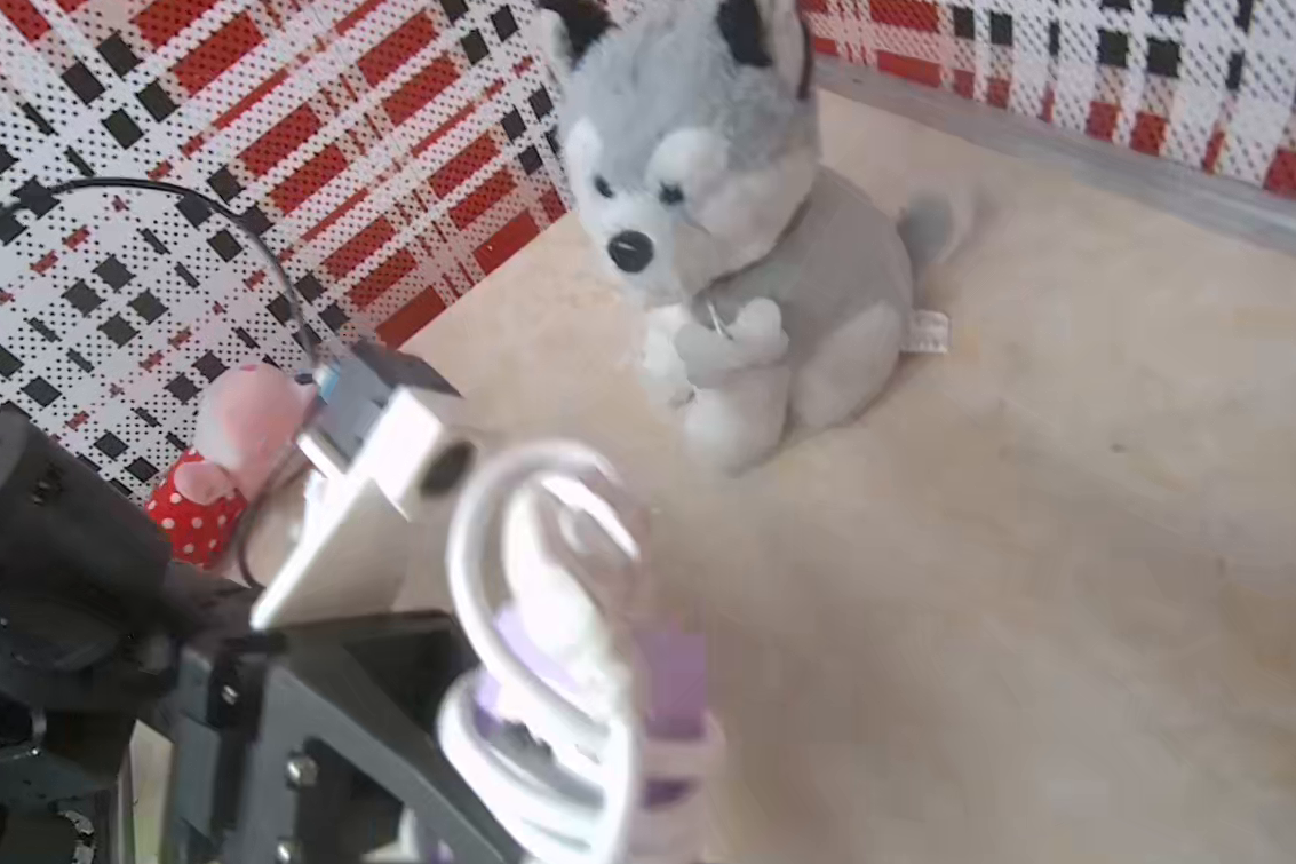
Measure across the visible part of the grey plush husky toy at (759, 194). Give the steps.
Physical span: about 21.7 cm
Edge pixels: (680, 0), (849, 417)
Span in pixels = sqrt((849 - 680)^2 + (417 - 0)^2) = 450 px
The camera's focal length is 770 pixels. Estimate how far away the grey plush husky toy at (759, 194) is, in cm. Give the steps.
Depth = focal length * physical span / span in pixels = 770 * 21.7 / 450 = 37.1 cm
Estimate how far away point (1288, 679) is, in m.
0.291
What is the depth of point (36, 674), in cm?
25.0
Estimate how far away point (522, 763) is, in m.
0.182
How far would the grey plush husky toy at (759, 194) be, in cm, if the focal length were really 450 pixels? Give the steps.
Depth = focal length * physical span / span in pixels = 450 * 21.7 / 450 = 21.7 cm
